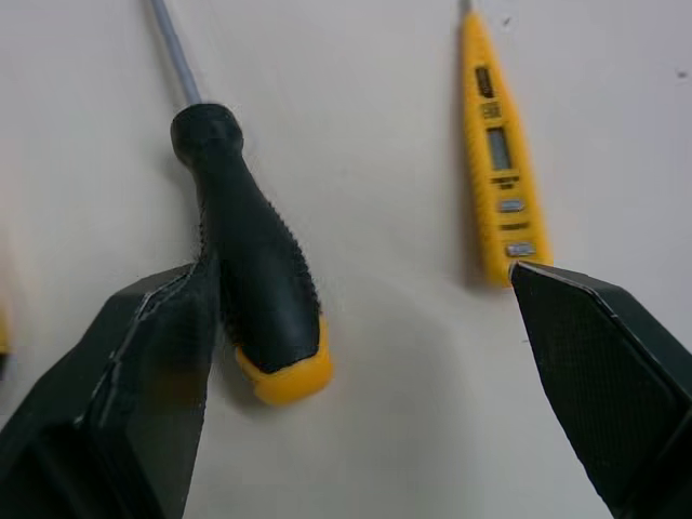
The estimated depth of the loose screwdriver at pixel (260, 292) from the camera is 10 cm.
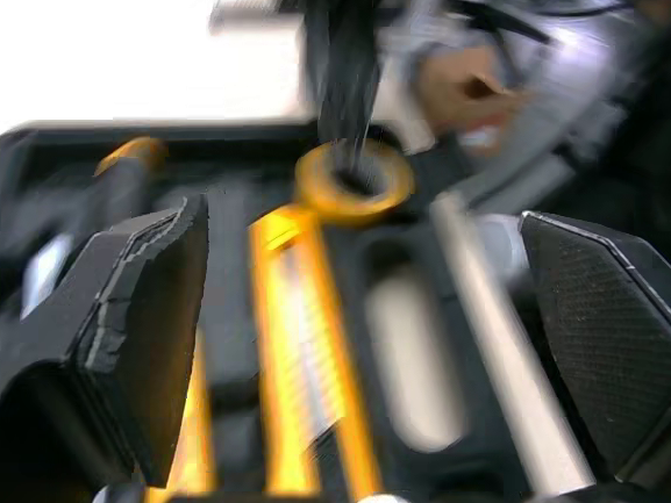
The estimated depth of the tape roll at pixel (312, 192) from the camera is 22 cm.
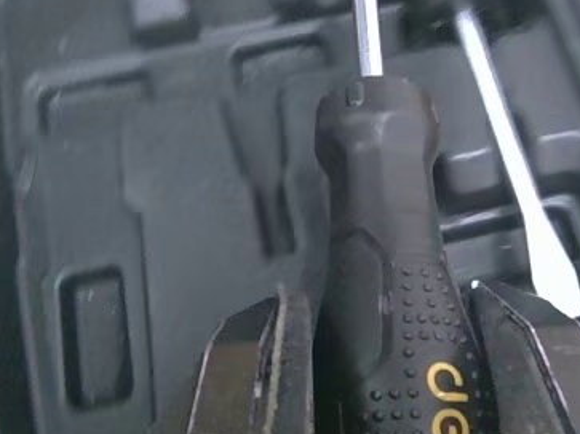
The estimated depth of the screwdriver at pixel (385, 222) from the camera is 9 cm.
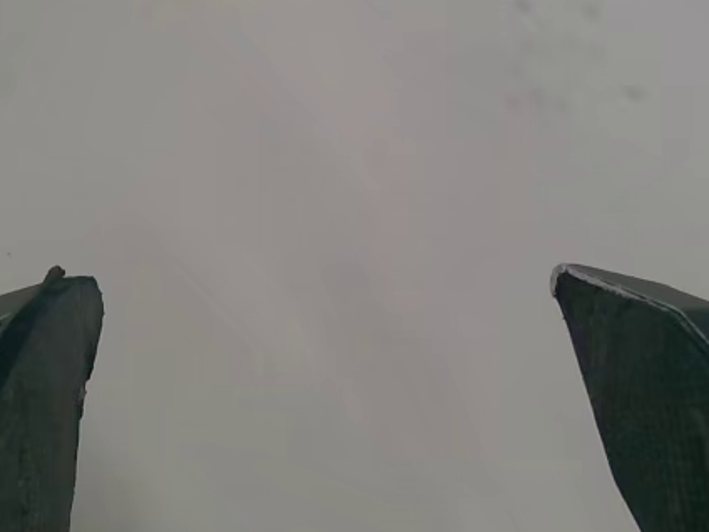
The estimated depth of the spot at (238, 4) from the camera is 21 cm.
